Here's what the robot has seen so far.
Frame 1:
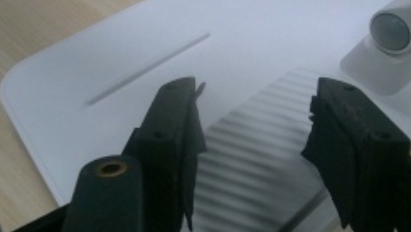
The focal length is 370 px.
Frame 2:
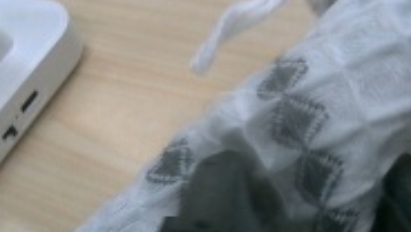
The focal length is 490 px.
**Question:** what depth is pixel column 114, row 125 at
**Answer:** Roughly 6.9 inches.

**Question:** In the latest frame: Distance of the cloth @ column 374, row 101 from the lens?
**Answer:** Roughly 3.2 inches.

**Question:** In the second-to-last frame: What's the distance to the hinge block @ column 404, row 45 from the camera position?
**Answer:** Roughly 4.2 inches.

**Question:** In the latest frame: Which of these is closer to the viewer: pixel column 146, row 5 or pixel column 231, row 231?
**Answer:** Pixel column 231, row 231.

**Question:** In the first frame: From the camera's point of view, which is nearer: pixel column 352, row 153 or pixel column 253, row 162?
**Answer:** Pixel column 352, row 153.

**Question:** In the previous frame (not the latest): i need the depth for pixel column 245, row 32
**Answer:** Roughly 5.8 inches.

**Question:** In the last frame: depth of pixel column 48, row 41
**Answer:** Roughly 7.0 inches.

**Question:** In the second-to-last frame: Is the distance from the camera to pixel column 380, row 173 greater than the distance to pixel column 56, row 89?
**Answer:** No.

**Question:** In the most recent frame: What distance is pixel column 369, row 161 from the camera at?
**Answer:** Roughly 3.2 inches.

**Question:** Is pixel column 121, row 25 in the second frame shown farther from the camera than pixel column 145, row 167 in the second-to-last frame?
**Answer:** Yes.

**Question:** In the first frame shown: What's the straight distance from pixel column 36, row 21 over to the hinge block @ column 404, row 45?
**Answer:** Roughly 6.5 inches.

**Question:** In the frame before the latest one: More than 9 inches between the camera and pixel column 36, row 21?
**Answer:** No.

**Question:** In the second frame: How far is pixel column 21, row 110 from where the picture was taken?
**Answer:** Roughly 6.7 inches.

